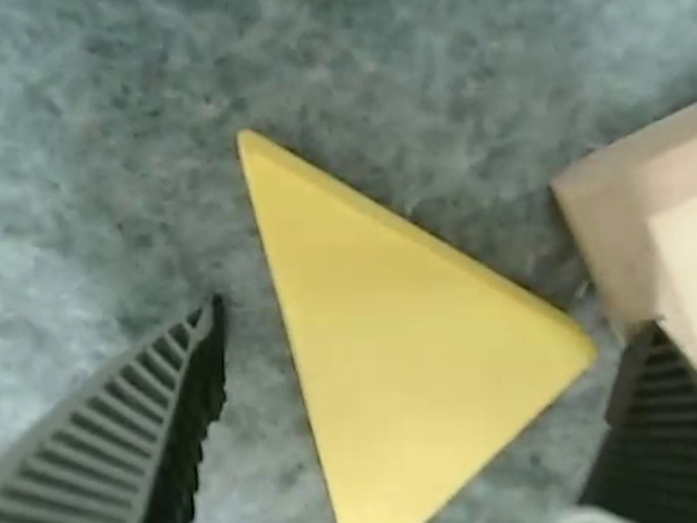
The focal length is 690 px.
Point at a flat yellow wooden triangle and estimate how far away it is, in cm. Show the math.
Location: (403, 344)
Opposite edges: (293, 360), (534, 295)
Apparent size = sqrt((534 - 293)^2 + (360 - 295)^2) = 250 px
True size ≈ 4.4 cm
Distance from the camera = focal length * true size / apparent size = 690 * 4.4 / 250 = 12.1 cm
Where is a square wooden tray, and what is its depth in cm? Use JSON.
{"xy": [682, 182], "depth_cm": 10.7}
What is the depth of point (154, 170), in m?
0.115
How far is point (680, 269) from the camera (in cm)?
11.4
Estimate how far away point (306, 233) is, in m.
0.114
